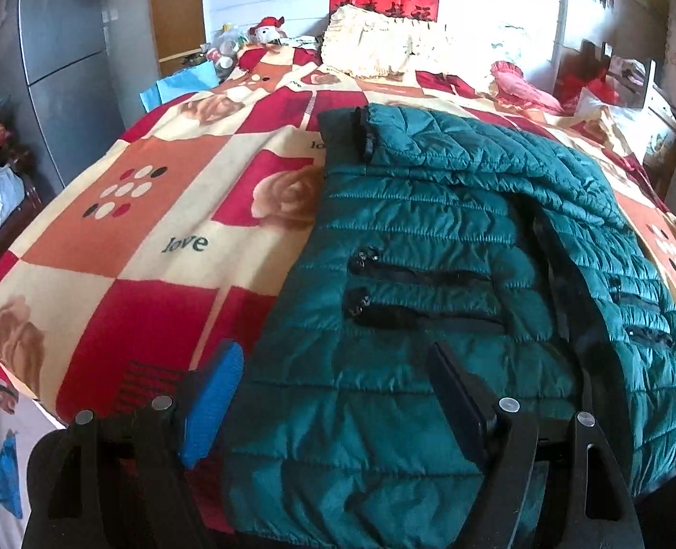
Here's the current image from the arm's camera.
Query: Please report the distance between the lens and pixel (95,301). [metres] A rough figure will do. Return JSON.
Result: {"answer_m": 0.21}
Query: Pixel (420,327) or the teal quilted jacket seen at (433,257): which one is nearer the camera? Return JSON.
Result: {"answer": "pixel (420,327)"}
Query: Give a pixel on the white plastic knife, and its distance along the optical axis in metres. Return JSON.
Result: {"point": null, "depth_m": null}
